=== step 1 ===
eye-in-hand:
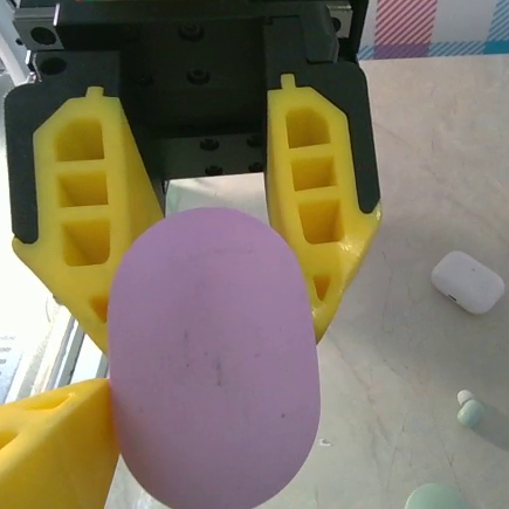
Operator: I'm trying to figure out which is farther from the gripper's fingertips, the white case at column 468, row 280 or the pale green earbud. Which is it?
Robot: white case
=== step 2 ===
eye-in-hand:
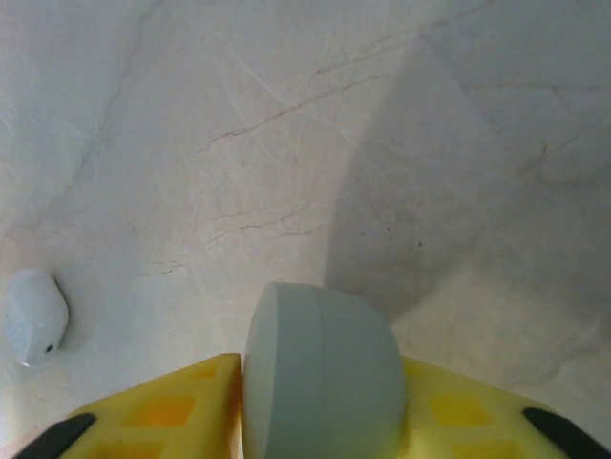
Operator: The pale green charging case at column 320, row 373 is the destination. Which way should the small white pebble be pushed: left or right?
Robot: right
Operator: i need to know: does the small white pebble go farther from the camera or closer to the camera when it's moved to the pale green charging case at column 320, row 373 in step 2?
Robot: closer
